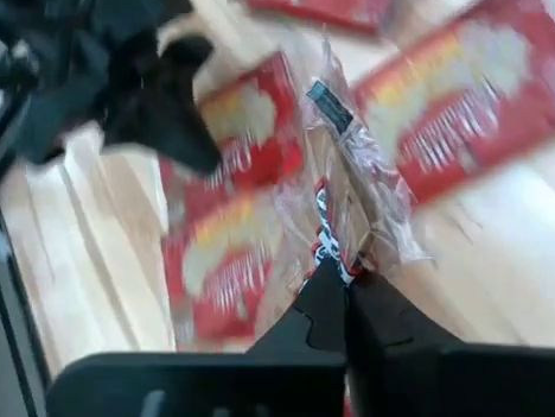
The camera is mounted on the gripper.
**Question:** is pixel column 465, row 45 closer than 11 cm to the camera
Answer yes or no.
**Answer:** No

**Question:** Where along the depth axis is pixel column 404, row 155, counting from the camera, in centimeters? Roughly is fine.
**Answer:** 25 cm

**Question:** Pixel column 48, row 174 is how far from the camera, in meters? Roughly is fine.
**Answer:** 0.49 m

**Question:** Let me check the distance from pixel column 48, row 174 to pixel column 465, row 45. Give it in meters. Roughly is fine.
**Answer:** 0.49 m

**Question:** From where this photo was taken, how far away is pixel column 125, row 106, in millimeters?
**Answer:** 256 mm

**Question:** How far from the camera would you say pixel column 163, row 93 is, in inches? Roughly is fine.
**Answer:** 11 in

